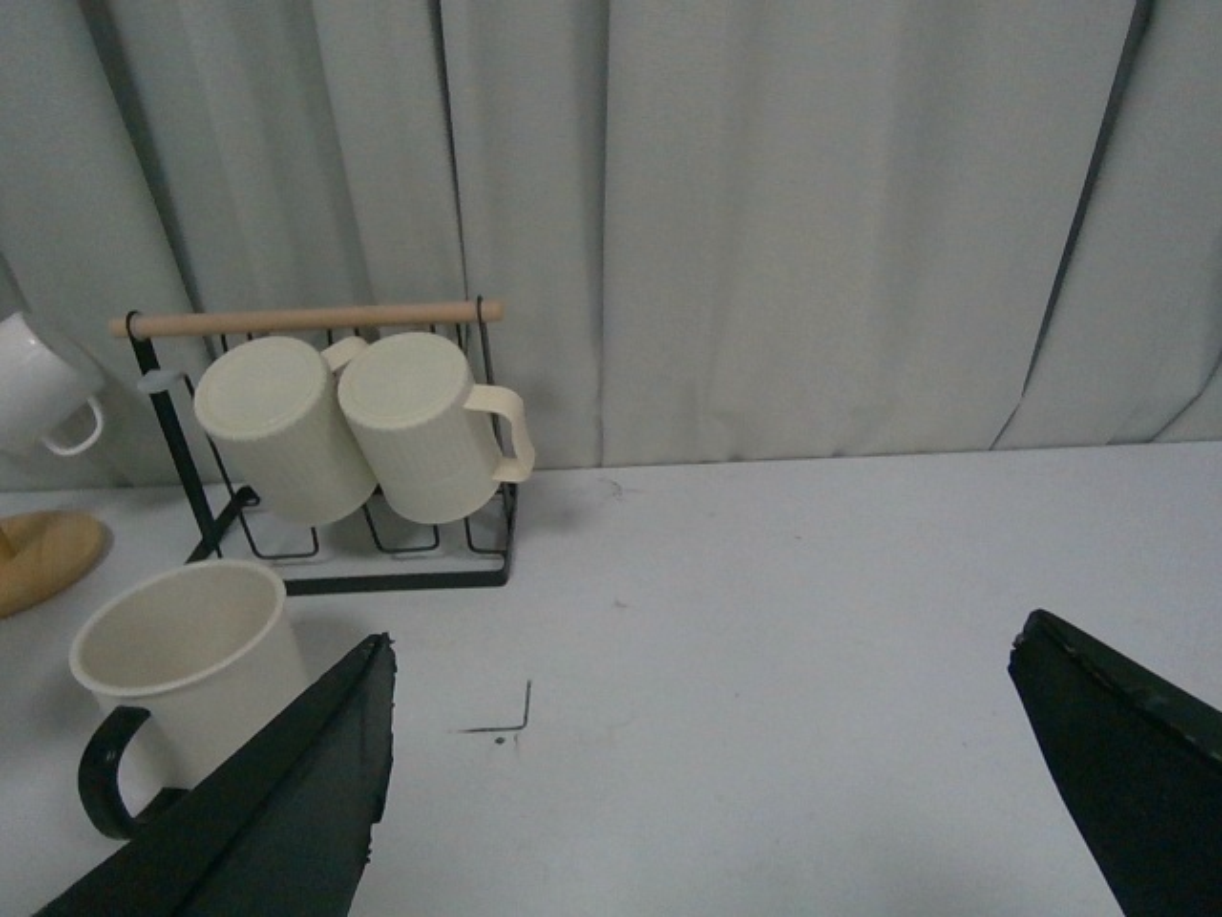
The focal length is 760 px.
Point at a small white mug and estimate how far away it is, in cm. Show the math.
Location: (48, 377)
Edge pixels: (52, 329), (52, 451)
Size in the image = 451 - 329 = 122 px
True size: about 8.4 cm
Depth = focal length * true size / size in the image = 760 * 8.4 / 122 = 52.3 cm
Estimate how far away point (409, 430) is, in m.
0.416
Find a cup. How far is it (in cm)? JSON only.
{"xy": [417, 411], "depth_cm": 41.7}
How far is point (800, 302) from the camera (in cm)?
55.1
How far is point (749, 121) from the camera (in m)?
0.474
